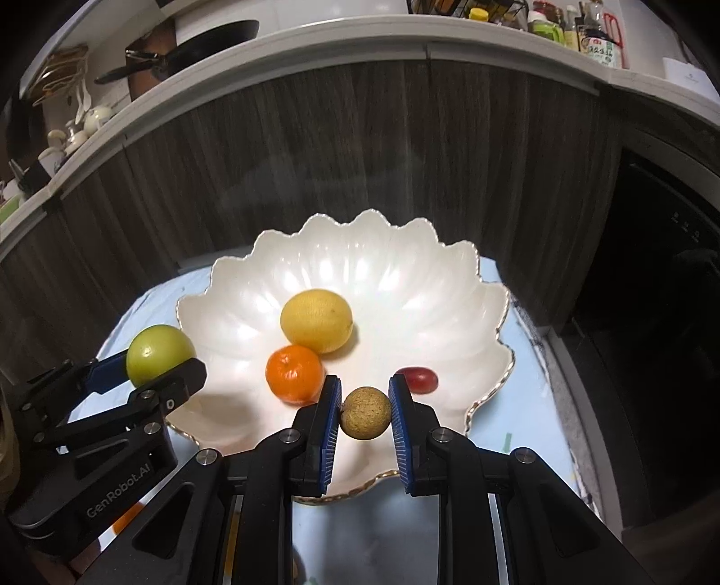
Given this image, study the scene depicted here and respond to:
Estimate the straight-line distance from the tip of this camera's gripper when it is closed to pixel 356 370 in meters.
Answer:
0.101

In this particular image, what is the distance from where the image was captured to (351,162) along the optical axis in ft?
1.362

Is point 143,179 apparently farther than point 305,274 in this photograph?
Yes

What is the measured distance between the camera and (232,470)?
6.3 centimetres

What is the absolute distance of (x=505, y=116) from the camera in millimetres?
335

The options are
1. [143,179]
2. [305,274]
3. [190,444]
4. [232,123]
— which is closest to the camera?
[190,444]

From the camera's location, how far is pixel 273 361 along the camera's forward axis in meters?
0.201

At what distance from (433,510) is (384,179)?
46.0 centimetres

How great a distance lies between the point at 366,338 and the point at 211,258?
1.508ft

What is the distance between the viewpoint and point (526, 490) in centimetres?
4.8

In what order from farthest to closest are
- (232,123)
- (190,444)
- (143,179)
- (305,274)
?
1. (143,179)
2. (232,123)
3. (305,274)
4. (190,444)

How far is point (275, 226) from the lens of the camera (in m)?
0.498

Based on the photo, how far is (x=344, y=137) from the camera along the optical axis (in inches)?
15.07

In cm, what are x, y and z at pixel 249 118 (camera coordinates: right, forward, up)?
(-18.7, 34.6, 31.4)

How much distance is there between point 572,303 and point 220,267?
768 millimetres

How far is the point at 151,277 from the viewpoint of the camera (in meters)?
0.565

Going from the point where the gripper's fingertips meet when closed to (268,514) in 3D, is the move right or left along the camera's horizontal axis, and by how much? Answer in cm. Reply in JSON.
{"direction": "left", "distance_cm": 2.1}

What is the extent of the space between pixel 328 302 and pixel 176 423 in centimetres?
14.5

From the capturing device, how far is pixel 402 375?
0.118 metres

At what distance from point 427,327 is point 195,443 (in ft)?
0.682

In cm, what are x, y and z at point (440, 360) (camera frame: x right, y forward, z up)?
(6.2, 21.6, -4.1)

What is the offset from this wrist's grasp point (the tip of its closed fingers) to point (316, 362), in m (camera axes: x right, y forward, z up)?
(-0.036, 0.073, -0.003)

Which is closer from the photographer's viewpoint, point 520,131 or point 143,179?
point 520,131

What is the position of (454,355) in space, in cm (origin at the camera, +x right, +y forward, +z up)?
(7.2, 20.9, -3.6)

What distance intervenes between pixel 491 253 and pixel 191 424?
1.900ft

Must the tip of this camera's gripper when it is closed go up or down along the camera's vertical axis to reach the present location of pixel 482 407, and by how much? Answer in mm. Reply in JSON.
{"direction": "down", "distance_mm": 37}

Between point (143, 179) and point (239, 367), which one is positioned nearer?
point (239, 367)
